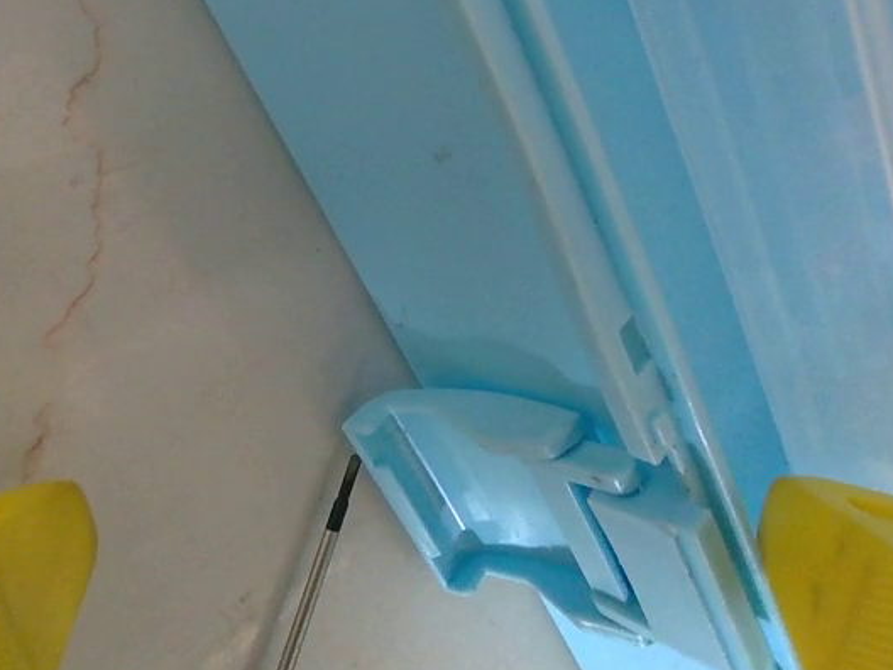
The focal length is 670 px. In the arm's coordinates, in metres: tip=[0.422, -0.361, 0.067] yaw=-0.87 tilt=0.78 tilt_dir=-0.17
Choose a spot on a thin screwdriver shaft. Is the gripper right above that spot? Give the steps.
Thin screwdriver shaft: pixel (313, 581)
Going straight down, the gripper lands at: (287, 453)
Gap right in the picture: about 0.006 m
Gap up in the picture: about -0.026 m
Picture right, in the arm's axes = (cos(yaw), sin(yaw)) = (cos(-0.87), sin(-0.87)) = (0.645, -0.764)
Picture up, in the arm's axes = (-sin(yaw), cos(yaw)) = (0.764, 0.645)
Move = gap right * picture right + gap up * picture up = 0.006 * (0.645, -0.764) + (-0.026) * (0.764, 0.645) = (-0.016, -0.021) m
Target = tip + move = (0.422, -0.361) + (-0.016, -0.021) = (0.406, -0.382) m
Distance to move = sqrt((-0.016)^2 + (-0.021)^2) = 0.026 m
Lined up (within 0.02 m)? 0.026 >= 0.02, so no
